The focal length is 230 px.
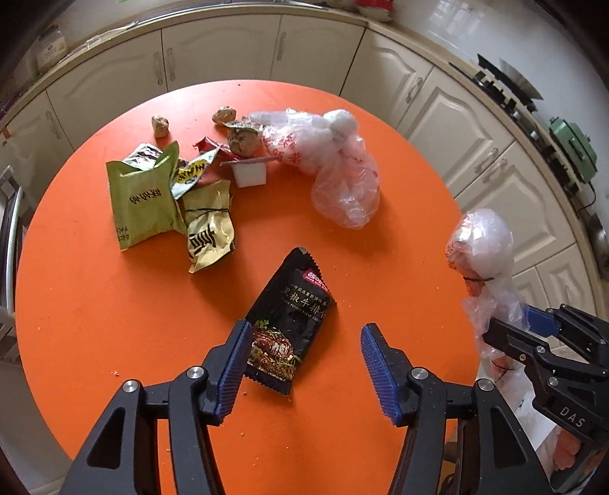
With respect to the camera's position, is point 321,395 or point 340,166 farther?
point 340,166

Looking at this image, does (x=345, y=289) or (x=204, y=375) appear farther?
(x=345, y=289)

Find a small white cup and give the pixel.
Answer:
[249, 173]

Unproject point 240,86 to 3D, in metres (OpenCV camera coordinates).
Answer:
(-0.119, -0.337, 0.339)

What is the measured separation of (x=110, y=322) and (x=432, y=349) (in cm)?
33.9

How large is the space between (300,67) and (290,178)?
1.001 metres

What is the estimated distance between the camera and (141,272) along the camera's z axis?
0.195 meters

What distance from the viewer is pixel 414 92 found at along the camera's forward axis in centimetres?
74.1

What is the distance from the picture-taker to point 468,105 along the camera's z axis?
1.885 ft

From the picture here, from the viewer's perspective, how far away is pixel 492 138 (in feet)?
1.864

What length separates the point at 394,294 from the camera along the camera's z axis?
0.251 meters

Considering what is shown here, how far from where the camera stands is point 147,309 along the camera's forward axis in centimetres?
18.7

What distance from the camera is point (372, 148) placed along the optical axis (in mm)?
334

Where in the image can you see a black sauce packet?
(291,323)

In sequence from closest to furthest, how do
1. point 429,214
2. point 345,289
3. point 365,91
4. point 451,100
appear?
point 345,289
point 429,214
point 451,100
point 365,91

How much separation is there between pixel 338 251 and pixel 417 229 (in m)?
0.126

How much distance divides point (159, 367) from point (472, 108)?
1.076 meters

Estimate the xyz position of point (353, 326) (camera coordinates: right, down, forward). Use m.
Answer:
(0.048, 0.057, 0.230)

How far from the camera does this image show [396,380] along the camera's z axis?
7.6cm
